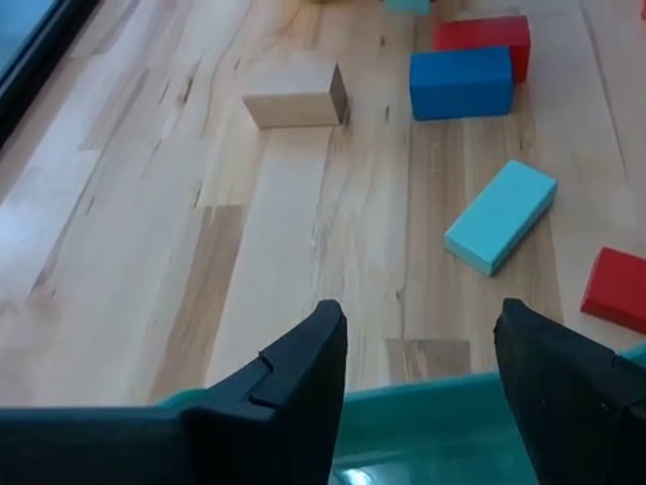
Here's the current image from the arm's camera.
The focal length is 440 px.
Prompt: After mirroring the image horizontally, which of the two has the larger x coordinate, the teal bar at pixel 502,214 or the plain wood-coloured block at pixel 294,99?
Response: The plain wood-coloured block.

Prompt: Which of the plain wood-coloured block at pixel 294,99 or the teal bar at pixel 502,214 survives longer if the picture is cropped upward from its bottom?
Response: The plain wood-coloured block.

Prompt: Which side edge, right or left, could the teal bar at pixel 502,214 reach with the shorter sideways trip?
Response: Right.

